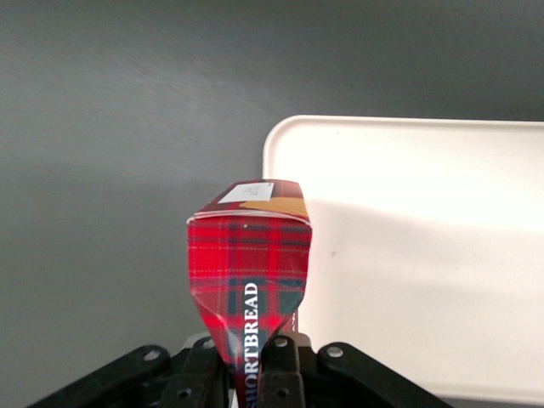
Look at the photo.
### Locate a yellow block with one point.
can't see any yellow block

### Locate the red cookie box and estimate the distance from the camera (mm).
(x=248, y=264), 106 mm

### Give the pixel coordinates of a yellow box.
no yellow box in view

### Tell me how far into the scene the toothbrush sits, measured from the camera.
not in the image

